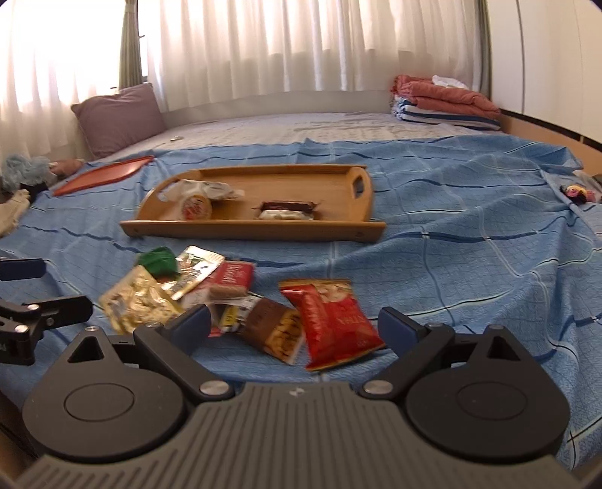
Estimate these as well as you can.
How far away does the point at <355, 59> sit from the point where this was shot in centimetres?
135 centimeters
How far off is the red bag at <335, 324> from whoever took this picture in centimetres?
18 centimeters
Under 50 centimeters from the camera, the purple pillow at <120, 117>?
no
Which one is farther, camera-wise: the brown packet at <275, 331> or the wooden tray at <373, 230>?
the wooden tray
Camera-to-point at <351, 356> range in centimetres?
17 centimeters
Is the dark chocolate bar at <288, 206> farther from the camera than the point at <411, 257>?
yes
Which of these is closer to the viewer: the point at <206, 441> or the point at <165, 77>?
the point at <206, 441>
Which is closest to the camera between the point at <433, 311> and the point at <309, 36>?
the point at <433, 311>
